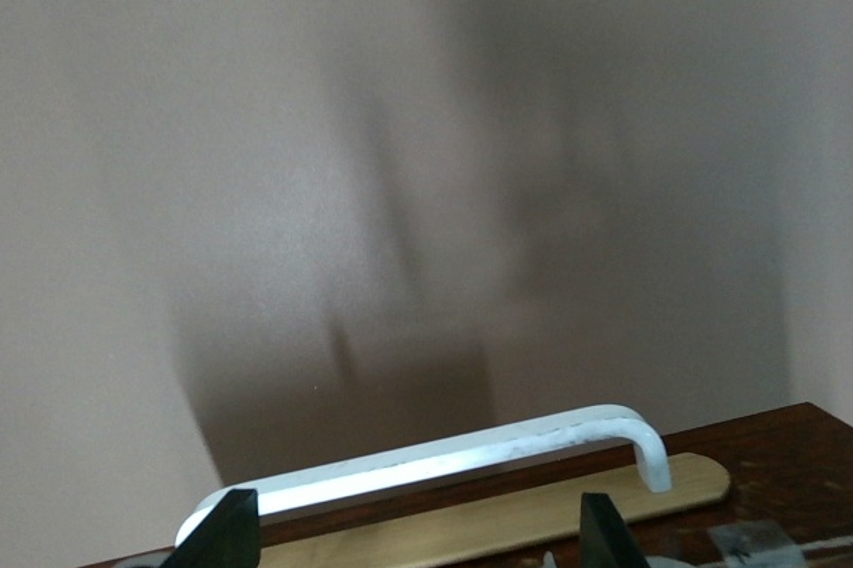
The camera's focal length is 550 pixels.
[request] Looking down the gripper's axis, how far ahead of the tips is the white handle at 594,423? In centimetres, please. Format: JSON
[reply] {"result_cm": 1.5}
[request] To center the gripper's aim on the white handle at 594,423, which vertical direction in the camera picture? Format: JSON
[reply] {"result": "up"}
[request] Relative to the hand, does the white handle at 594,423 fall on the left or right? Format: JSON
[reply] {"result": "right"}
